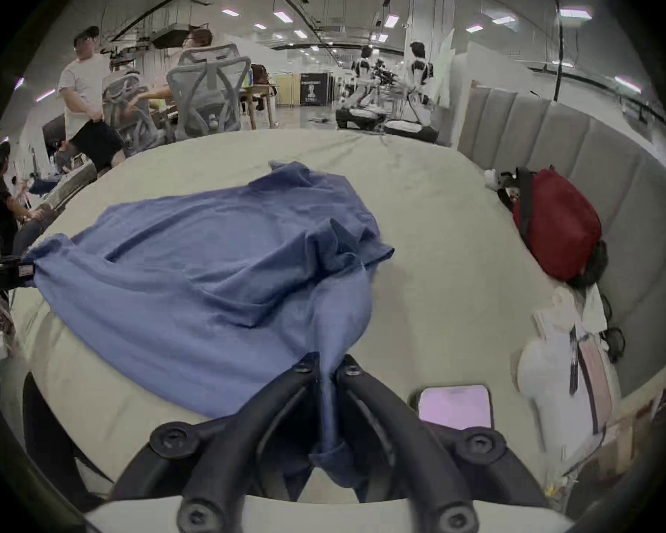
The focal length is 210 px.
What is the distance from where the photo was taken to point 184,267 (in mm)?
206

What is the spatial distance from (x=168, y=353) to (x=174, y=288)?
0.07m

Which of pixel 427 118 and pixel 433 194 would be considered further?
pixel 427 118

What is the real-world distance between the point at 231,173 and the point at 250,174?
57mm

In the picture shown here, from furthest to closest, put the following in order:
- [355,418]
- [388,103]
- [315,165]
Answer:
[388,103] > [315,165] > [355,418]

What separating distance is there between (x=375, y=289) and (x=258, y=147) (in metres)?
0.61

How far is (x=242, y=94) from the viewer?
3.890ft

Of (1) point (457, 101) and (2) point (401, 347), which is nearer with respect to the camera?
(2) point (401, 347)

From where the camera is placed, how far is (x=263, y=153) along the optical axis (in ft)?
1.75

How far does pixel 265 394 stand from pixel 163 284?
0.20 metres

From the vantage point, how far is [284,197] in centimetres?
32.0

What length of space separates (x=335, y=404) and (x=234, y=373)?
98mm

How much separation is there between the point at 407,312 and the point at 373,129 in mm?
3694

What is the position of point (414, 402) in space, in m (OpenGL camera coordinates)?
(0.068, -0.113, -0.143)

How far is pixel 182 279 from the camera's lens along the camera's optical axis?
0.19m

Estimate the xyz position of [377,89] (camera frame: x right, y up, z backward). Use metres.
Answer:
(0.733, 2.910, -2.589)

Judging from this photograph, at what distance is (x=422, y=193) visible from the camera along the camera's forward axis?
0.40 meters

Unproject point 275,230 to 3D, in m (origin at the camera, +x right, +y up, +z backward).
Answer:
(-0.073, 0.045, -0.257)

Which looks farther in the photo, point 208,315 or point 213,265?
point 213,265

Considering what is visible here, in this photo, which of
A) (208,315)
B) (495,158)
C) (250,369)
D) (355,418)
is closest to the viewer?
(355,418)

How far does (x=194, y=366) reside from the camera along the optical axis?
0.13 meters

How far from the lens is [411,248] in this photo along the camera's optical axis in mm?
273

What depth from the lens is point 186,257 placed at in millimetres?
218
